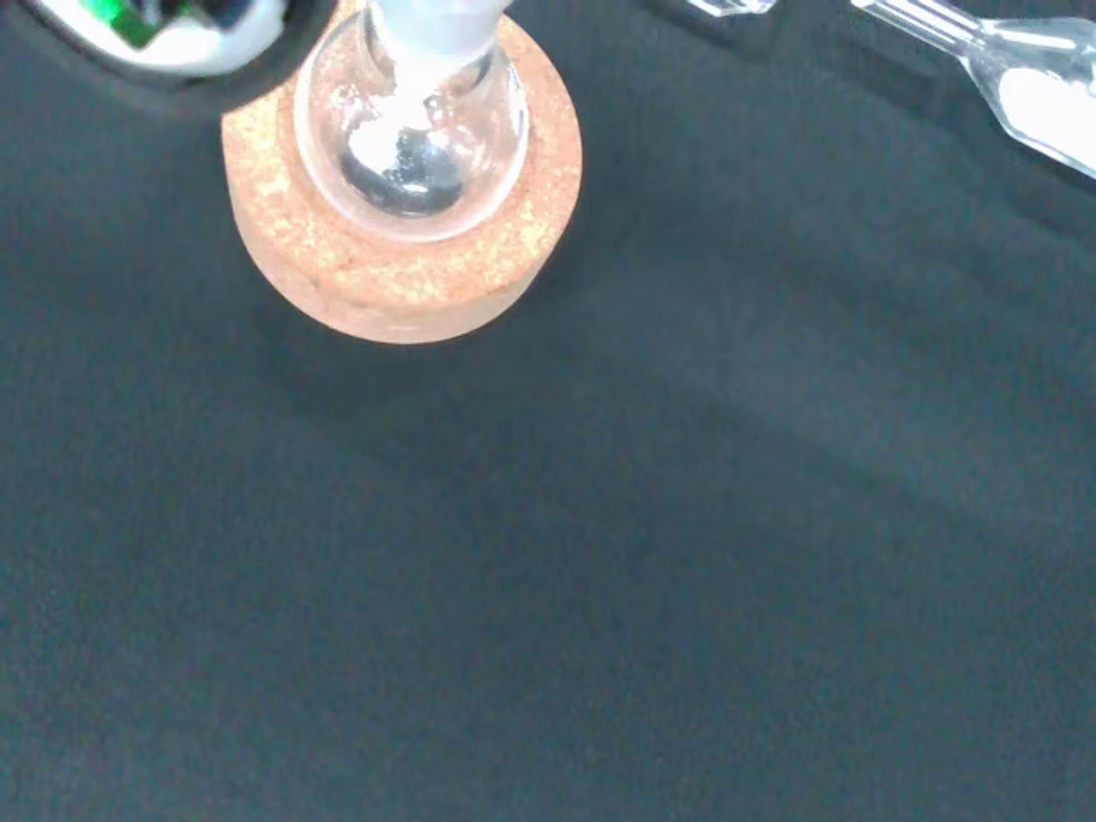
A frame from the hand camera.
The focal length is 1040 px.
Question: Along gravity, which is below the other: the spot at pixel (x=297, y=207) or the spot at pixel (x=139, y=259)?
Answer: spot at pixel (x=139, y=259)

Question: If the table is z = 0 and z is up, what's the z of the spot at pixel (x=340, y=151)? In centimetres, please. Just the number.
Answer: 3

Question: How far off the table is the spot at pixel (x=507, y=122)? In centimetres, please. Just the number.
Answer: 4

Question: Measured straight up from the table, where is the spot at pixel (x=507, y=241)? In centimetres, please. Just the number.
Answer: 3

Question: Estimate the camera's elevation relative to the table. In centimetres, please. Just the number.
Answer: 24

